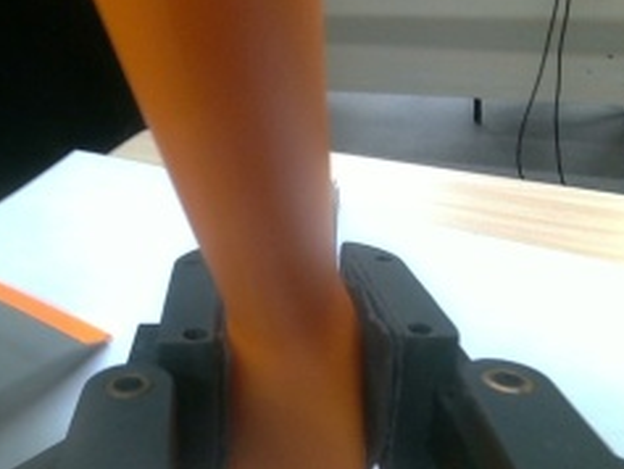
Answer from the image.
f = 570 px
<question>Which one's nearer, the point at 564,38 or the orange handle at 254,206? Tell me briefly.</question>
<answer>That's the orange handle at 254,206.</answer>
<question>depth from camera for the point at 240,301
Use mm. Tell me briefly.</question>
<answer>Approximately 76 mm.</answer>
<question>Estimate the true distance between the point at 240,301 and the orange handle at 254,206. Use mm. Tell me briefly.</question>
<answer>The distance is about 15 mm.</answer>
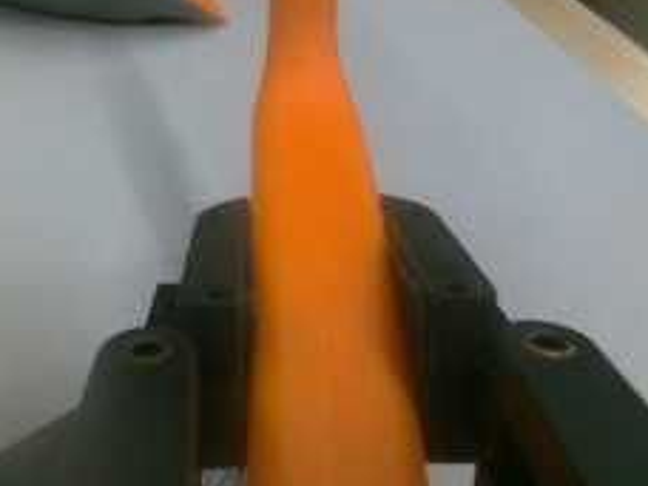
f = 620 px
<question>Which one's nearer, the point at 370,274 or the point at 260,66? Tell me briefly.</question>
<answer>That's the point at 370,274.</answer>
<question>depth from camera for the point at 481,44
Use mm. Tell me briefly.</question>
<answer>Approximately 309 mm.</answer>
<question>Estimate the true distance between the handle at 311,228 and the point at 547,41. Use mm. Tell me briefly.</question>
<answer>The distance is about 285 mm.</answer>
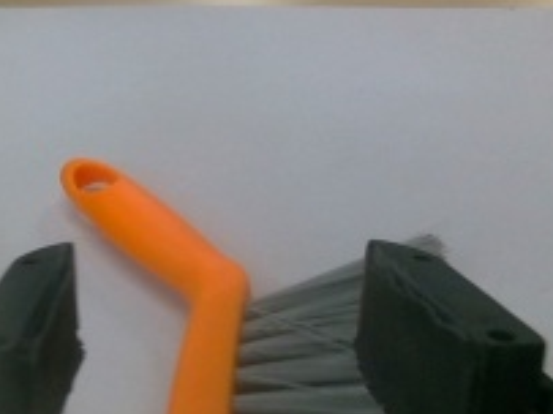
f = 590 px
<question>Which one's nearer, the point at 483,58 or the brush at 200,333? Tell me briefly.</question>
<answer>That's the brush at 200,333.</answer>
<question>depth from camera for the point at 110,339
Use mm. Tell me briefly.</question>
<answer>Approximately 179 mm.</answer>
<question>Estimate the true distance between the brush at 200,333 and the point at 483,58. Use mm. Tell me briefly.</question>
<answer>The distance is about 210 mm.</answer>
